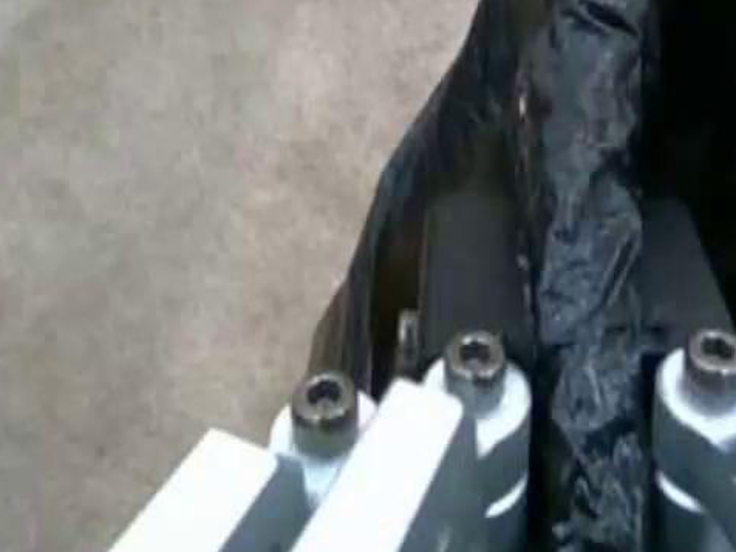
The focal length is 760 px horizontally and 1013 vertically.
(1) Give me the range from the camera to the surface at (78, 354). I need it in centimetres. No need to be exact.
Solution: Depth: 51 cm.
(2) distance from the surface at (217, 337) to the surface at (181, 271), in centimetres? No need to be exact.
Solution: roughly 5 cm
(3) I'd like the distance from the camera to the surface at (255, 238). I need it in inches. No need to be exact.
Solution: 23 in from the camera.
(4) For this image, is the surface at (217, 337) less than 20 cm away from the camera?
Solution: no
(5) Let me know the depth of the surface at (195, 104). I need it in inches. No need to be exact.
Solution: Its depth is about 26 in.
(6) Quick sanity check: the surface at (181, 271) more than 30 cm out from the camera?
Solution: yes
